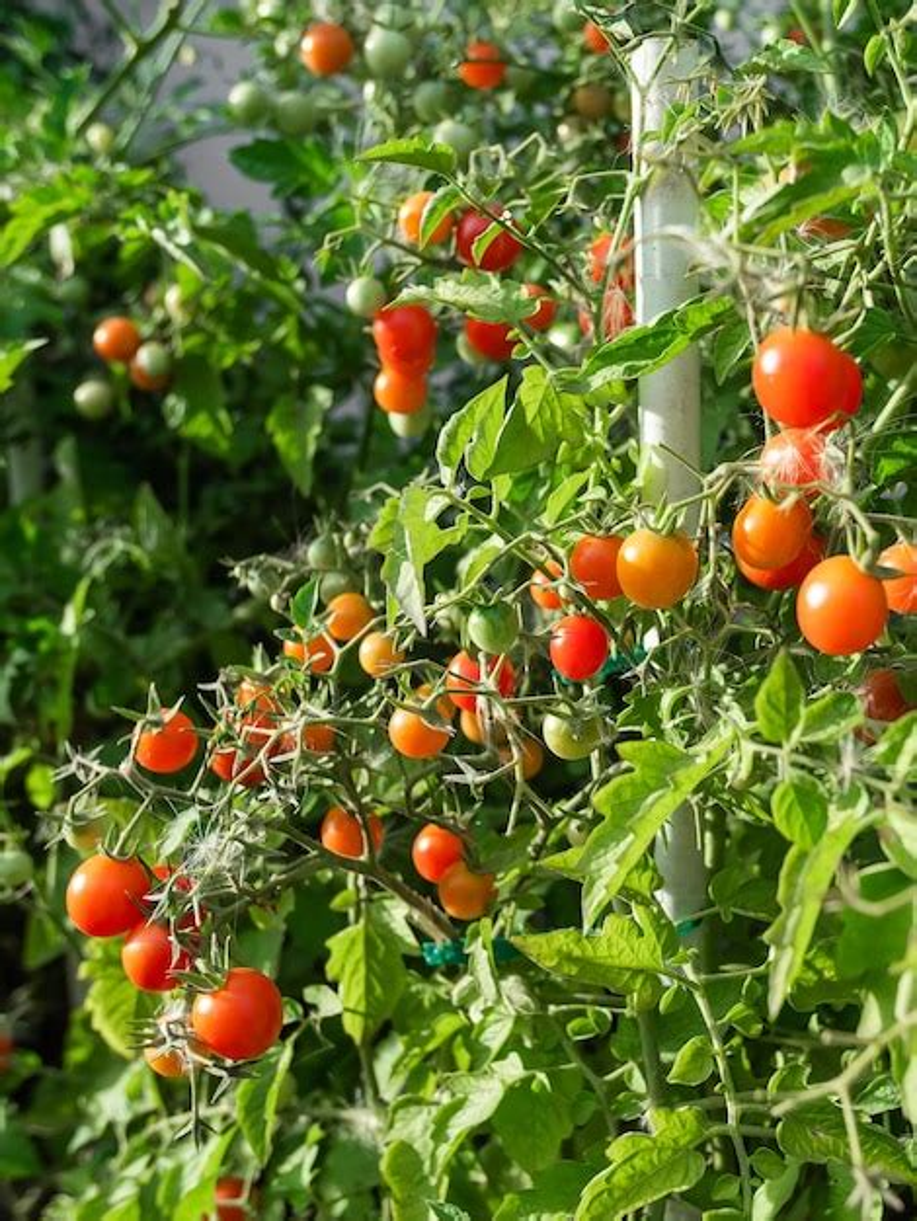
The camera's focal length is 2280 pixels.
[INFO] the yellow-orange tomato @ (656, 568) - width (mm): 25
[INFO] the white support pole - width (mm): 20
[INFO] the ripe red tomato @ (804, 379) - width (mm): 33
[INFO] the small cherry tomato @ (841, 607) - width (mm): 26
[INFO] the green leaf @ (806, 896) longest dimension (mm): 66
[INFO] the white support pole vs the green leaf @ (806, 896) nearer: green leaf
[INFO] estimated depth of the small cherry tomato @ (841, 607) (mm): 661
